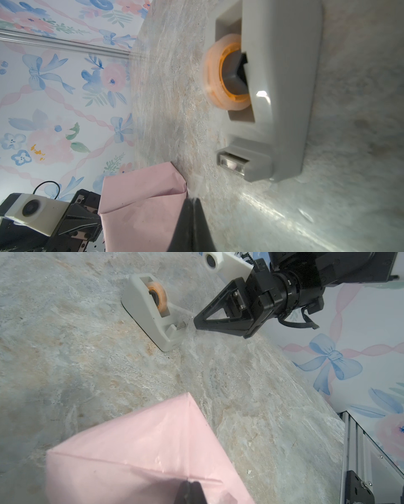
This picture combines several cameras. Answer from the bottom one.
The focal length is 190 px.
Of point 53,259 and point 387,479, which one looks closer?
point 53,259

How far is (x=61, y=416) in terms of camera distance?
0.641ft

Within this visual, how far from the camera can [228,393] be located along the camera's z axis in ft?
1.167

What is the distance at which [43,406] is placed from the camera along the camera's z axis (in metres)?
0.191

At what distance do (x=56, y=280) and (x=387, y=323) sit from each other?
0.682 m

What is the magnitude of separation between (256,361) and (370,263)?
257mm

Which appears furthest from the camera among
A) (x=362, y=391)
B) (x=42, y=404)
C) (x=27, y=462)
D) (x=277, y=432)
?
(x=362, y=391)

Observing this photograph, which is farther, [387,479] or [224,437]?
[387,479]

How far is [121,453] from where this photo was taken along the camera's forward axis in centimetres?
8.7

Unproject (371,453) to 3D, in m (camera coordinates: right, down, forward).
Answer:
(0.469, 0.197, 0.545)

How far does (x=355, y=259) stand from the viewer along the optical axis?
233mm

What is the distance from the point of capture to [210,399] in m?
0.323

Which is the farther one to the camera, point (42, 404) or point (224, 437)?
point (224, 437)

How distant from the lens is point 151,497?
84mm

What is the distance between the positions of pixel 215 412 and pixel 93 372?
0.617 ft

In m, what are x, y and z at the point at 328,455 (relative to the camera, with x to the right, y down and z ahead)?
(0.280, 0.163, 0.432)

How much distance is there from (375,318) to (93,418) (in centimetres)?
63.0

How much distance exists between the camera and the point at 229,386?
366 mm

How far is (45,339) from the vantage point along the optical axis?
22.5cm

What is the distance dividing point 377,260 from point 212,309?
0.193 m

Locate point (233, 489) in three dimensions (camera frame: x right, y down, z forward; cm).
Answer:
(1.6, 5.6, 10.1)

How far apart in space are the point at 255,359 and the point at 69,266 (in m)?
0.402

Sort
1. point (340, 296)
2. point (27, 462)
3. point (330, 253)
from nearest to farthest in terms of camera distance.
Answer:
point (27, 462)
point (330, 253)
point (340, 296)
